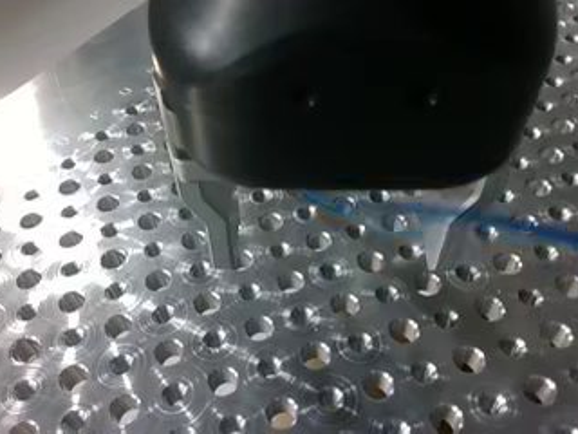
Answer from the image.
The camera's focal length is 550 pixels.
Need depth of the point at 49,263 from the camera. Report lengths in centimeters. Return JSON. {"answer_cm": 19.4}
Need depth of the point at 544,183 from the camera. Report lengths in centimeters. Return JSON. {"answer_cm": 20.5}
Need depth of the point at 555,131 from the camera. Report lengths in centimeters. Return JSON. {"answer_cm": 22.5}
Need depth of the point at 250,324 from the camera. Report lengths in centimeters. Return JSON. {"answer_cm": 17.3}
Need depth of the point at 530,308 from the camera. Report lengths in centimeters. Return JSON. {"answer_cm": 17.0}
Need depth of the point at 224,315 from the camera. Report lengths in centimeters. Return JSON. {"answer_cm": 17.5}
